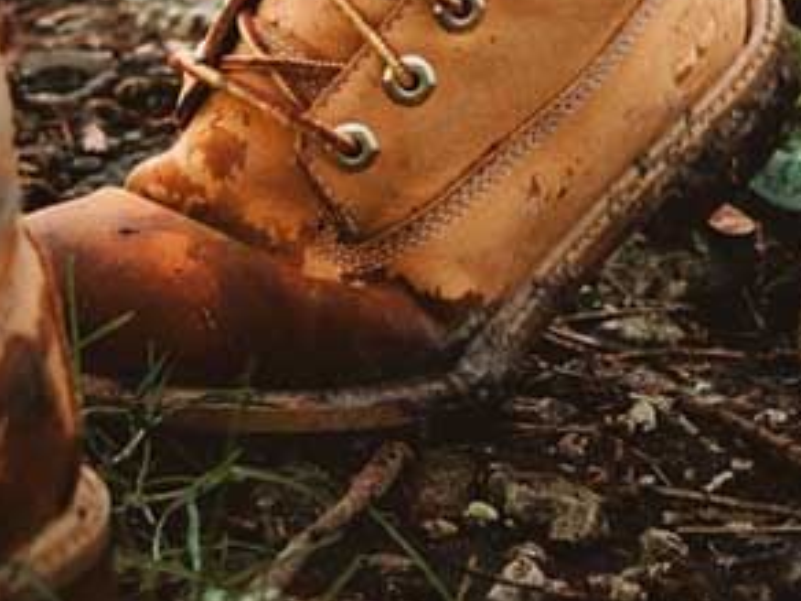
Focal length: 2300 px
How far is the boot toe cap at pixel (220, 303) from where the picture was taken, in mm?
671 mm
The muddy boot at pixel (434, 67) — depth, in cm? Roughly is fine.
68 cm
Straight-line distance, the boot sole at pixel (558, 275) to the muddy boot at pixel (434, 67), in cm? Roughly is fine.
8 cm
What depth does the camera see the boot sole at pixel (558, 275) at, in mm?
710 mm
